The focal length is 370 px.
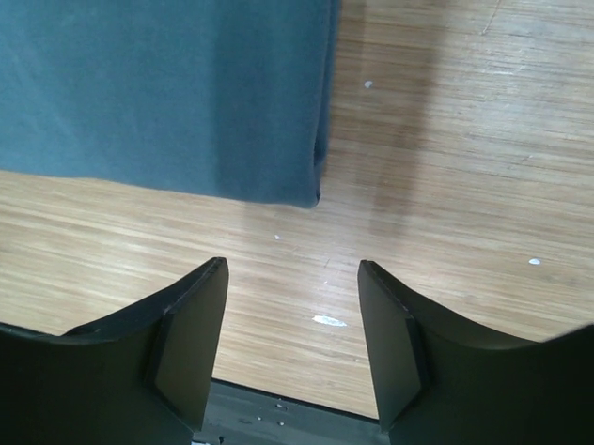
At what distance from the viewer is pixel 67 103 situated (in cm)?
15.6

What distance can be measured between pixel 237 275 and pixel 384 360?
115 millimetres

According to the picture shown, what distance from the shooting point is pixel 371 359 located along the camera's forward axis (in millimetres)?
121

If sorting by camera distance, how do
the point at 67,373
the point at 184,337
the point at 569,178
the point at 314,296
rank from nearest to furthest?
the point at 67,373 → the point at 184,337 → the point at 569,178 → the point at 314,296

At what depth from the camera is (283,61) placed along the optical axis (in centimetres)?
12.7

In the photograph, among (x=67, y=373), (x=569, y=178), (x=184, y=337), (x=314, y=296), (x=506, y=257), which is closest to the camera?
(x=67, y=373)

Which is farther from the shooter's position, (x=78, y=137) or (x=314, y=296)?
(x=314, y=296)

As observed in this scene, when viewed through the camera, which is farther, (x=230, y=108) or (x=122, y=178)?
(x=122, y=178)

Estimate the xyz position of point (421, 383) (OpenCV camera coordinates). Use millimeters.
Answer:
(25, 32, 73)

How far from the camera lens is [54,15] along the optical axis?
0.14 metres

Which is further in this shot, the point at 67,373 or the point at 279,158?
the point at 279,158

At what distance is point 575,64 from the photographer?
0.11 m

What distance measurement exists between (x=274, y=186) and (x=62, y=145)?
102 mm

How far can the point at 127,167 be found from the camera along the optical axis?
0.554 feet

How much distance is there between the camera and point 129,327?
3.02 inches

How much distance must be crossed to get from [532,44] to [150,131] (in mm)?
141

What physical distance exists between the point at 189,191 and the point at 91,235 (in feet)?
0.28

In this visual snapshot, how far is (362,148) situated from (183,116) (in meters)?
0.07

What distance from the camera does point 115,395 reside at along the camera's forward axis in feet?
0.20

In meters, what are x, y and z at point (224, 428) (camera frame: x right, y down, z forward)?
(-0.062, 0.177, 0.313)

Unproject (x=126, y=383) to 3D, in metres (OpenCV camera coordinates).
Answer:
(-0.029, 0.028, 0.063)

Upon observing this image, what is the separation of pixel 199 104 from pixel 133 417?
0.11 meters

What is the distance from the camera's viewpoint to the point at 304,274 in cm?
18.9
